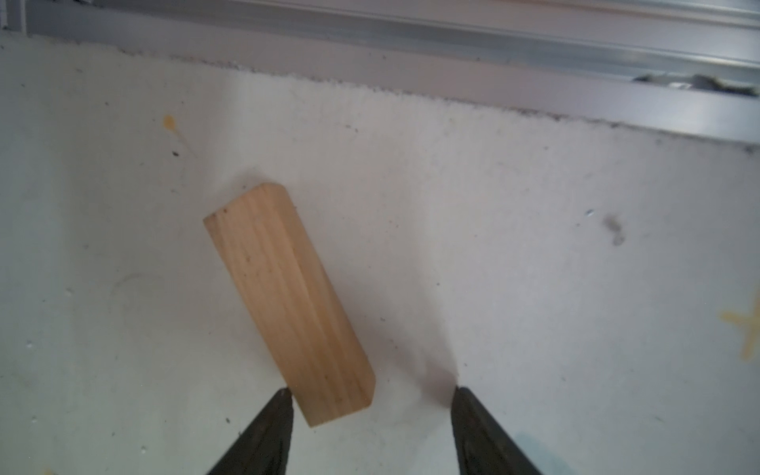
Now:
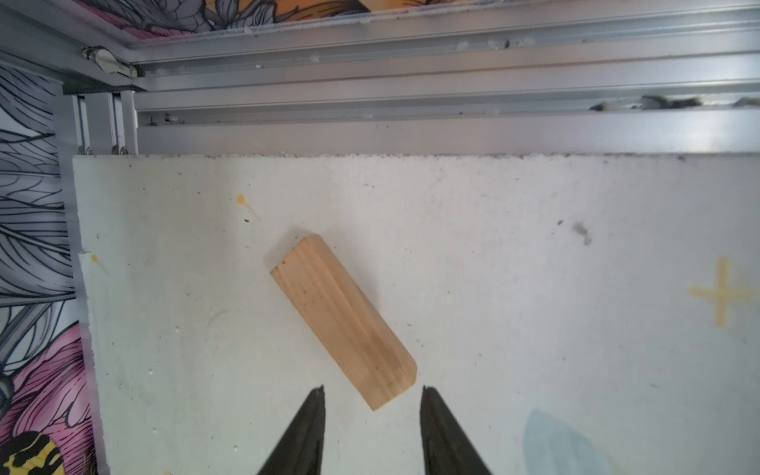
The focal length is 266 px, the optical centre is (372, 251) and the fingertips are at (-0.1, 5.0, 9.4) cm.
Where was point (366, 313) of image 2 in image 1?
[326, 302]
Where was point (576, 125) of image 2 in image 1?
[620, 94]
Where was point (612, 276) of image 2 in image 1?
[637, 287]
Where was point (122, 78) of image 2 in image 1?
out of view
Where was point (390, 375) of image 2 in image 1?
[342, 389]
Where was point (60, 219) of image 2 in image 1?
out of view
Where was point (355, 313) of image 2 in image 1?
[312, 303]
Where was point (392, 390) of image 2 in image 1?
[339, 407]
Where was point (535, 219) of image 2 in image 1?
[560, 203]
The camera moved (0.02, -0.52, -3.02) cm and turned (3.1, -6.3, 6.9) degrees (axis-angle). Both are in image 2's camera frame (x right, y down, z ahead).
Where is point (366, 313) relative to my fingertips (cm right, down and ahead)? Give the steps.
Same point in image 1: (326, 302)
Lens distortion: small
Without the rotation = (326, 302) rotated by (-3.1, 6.3, -6.9) degrees = (363, 320)
Parallax in y = 320 − 313 = 7 px, too small to triangulate
Depth by eye ≈ 11.7 cm
Right of the camera ≈ -0.3 cm
Down from the camera ≈ 2.5 cm
From the fingertips = (right, down, depth) − fingertips = (-0.3, 2.5, 11.7) − (-0.1, 5.0, 9.4) = (-0.2, -2.5, 2.3) cm
Between the fingers? no
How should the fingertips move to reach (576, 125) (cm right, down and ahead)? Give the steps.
Same point in image 1: (620, 94)
Lens distortion: small
Without the rotation = (620, 94) rotated by (-3.1, 6.3, -6.9) degrees = (648, 64)
Parallax in x = 648 − 576 = 72 px
Pixels from centre = 648 − 372 = 276 px
Depth = (focal length × move right − pixels from centre × move ahead) / parallax = (266 × 0.02 − 276 × (-3.02)) / 72 = (5.32 − (-833.52)) / 72 = 838.84 / 72 = 11.7 cm
Right of the camera ≈ 9.0 cm
Down from the camera ≈ -5.2 cm
From the fingertips = (right, down, depth) − fingertips = (9.0, -5.2, 11.7) − (-0.1, 5.0, 9.4) = (9.1, -10.2, 2.3) cm
Between the fingers? no
